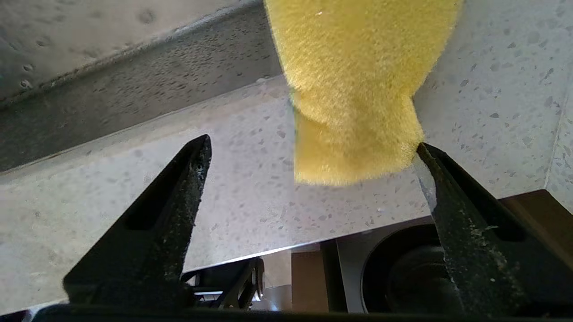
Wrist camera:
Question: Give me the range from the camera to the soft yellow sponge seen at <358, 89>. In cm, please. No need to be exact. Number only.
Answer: 10

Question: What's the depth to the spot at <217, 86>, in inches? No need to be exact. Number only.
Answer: 6

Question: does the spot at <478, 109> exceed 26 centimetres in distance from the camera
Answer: no

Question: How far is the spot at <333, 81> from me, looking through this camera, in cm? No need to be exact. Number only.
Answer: 10

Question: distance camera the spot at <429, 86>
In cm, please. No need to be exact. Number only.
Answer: 13

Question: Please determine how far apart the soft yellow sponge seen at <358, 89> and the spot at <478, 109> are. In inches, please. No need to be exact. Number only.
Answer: 3

